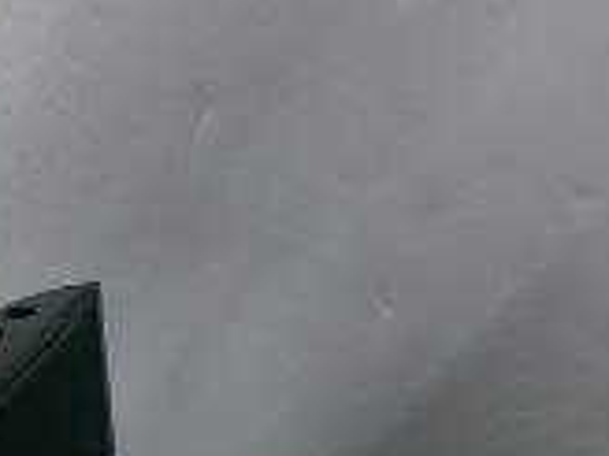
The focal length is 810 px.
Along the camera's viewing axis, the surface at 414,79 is 13.7cm out.
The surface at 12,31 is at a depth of 14.6cm.
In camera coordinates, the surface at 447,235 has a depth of 13.9cm.
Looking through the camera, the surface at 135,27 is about 14.3cm away.
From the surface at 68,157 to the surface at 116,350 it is 3.6cm.
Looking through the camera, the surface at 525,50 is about 13.4cm away.
